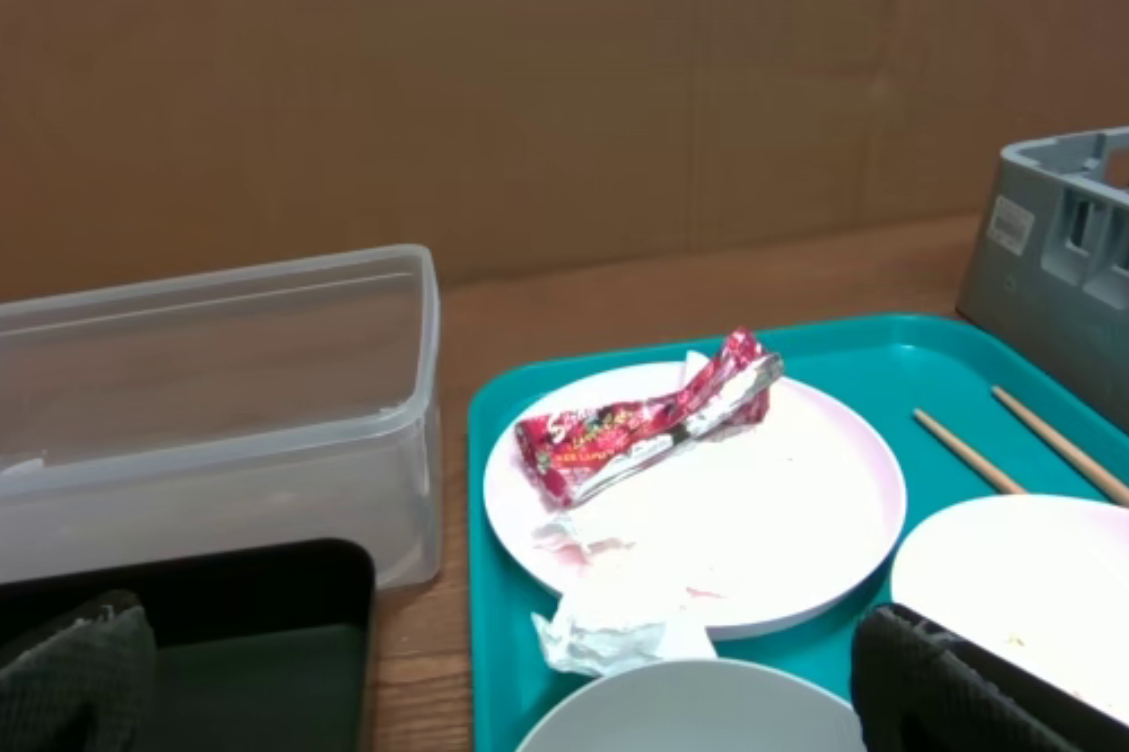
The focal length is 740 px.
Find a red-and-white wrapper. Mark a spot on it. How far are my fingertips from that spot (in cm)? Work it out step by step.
Where the fingertips would meet: pixel (497, 633), depth ~ 9.5 cm
Red-and-white wrapper: pixel (590, 446), depth ~ 35.0 cm
Ahead = object depth - fingertip depth = 35.0 - 9.5 = 25.5 cm
Right of the fingertips ~ 4.2 cm
Down from the fingertips ~ 0.1 cm
Distance = sqrt(ahead**2 + right**2 + down**2) = sqrt(25.5**2 + 4.2**2 + 0.1**2) = 25.8 cm
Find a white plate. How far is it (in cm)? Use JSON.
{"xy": [807, 475], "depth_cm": 34.6}
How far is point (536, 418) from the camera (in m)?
0.372
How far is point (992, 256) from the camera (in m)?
0.444
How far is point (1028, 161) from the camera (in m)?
0.414
